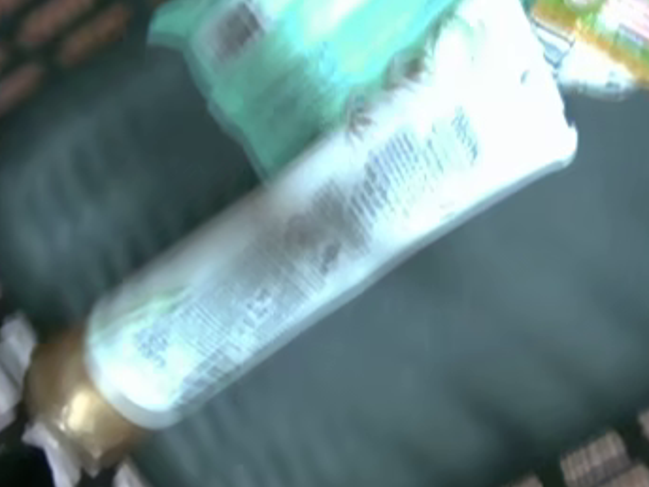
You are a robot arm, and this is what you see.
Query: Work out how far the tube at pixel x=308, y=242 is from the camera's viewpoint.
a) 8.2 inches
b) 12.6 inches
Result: a) 8.2 inches
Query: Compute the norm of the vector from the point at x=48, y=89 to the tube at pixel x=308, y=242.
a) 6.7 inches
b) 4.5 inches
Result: b) 4.5 inches
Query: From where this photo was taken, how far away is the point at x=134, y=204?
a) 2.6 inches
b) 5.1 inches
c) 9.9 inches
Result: c) 9.9 inches
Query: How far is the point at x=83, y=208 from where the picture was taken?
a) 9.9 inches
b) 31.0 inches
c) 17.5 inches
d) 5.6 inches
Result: a) 9.9 inches
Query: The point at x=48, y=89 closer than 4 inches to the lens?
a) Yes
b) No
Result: b) No
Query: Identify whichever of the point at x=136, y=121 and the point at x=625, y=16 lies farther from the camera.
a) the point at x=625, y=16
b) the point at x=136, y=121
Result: b) the point at x=136, y=121
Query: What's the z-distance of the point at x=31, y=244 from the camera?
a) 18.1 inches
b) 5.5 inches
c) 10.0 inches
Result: c) 10.0 inches
